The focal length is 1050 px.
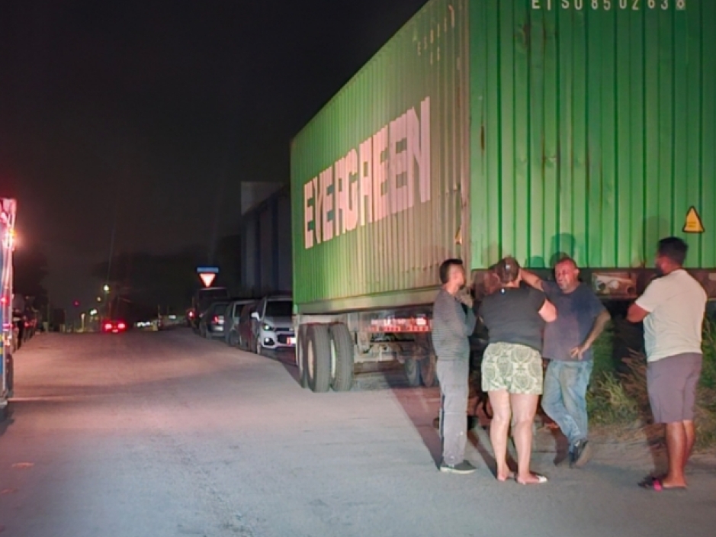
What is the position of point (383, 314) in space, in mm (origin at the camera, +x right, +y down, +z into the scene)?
(361, 663, 15112)

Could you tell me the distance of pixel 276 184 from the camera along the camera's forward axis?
2377 inches

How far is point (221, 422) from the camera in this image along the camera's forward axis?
1355 cm

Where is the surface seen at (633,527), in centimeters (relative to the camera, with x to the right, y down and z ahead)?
(191, 180, 729)

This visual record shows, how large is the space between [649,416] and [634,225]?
2.09 meters

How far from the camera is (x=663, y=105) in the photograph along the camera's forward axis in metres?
10.6

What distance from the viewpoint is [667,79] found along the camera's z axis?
34.8 feet

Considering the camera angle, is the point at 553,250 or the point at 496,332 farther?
the point at 553,250

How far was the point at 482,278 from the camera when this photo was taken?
10.1 meters

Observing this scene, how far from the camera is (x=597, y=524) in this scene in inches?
291

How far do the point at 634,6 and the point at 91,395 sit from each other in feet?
36.2

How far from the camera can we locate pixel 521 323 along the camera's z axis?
8.64 m

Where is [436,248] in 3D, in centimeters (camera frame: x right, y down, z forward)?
(85, -22, 1144)

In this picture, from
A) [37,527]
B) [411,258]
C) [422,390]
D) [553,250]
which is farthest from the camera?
[422,390]

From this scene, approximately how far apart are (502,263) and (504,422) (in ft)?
4.40

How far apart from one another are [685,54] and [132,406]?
9.39 metres

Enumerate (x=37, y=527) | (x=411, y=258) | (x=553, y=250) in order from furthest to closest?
1. (x=411, y=258)
2. (x=553, y=250)
3. (x=37, y=527)

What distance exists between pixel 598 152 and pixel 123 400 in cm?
916

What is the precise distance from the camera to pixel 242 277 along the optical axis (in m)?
64.4

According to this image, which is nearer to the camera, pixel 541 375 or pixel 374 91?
pixel 541 375

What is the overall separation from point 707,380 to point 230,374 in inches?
466

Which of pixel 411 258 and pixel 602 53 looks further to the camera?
pixel 411 258

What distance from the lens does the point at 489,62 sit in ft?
34.1
